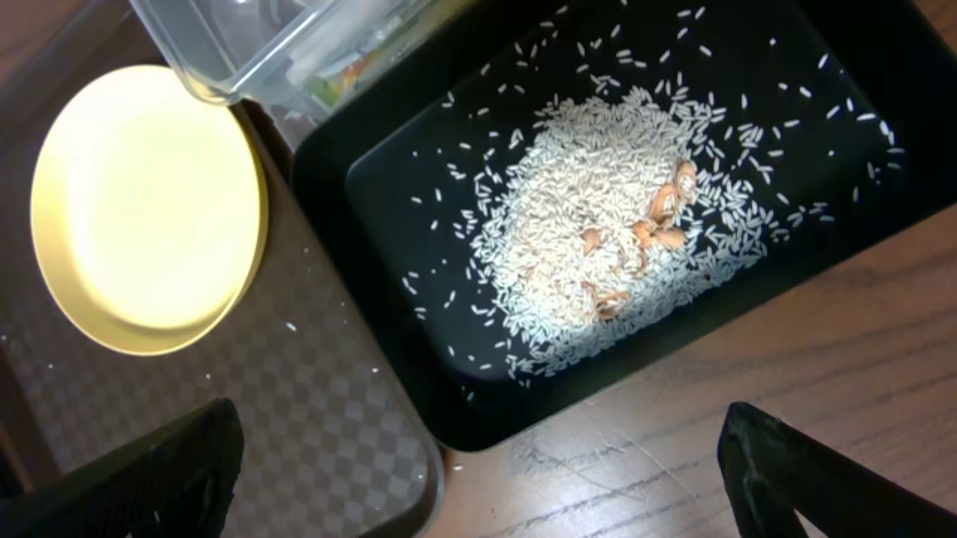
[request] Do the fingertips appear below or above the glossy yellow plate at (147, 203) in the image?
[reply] below
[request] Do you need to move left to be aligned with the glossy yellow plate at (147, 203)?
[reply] yes
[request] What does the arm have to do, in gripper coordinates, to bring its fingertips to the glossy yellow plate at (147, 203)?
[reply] left by 22.4 cm, down by 2.6 cm and forward by 24.2 cm
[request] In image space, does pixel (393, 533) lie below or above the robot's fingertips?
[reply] below
